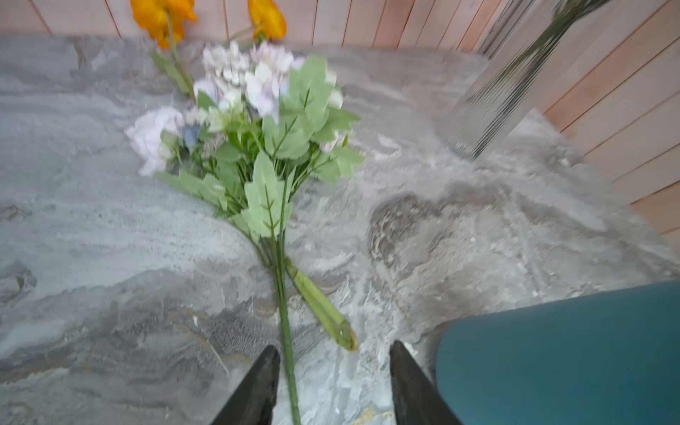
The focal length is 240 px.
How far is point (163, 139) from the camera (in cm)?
20.2
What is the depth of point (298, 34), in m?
0.422
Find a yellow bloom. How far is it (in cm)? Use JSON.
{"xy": [265, 15], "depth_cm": 35.9}
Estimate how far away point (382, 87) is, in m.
0.397
